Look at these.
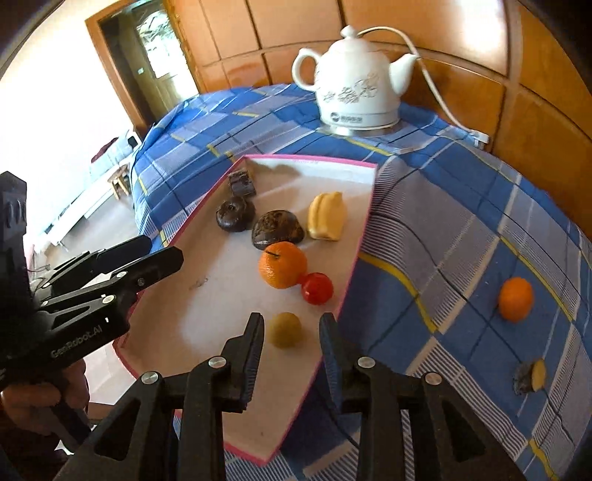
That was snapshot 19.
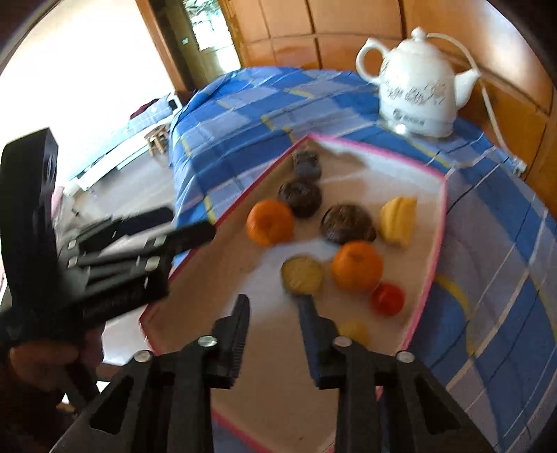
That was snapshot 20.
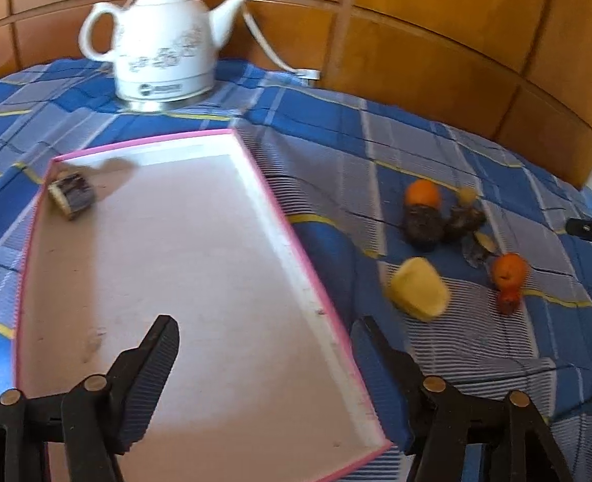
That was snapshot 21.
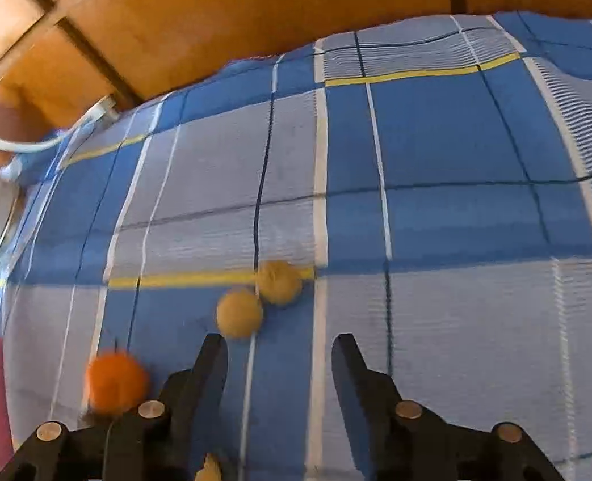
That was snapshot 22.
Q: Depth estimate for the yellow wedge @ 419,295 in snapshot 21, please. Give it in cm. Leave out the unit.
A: 21.6
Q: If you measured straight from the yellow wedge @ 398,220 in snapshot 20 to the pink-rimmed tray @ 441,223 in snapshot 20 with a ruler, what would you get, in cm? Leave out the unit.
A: 4.4
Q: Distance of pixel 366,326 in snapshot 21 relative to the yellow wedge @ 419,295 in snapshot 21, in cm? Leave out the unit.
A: 13.1
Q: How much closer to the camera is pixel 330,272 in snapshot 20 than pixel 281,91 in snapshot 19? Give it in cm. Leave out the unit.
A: 40.4
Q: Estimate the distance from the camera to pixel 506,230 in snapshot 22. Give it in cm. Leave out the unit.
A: 16.8
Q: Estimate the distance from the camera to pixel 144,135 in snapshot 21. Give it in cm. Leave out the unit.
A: 32.0
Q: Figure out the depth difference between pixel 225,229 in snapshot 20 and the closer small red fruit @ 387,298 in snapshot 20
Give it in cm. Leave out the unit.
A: 7.9
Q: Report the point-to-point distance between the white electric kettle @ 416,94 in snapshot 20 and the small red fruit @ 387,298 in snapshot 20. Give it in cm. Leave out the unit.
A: 30.2
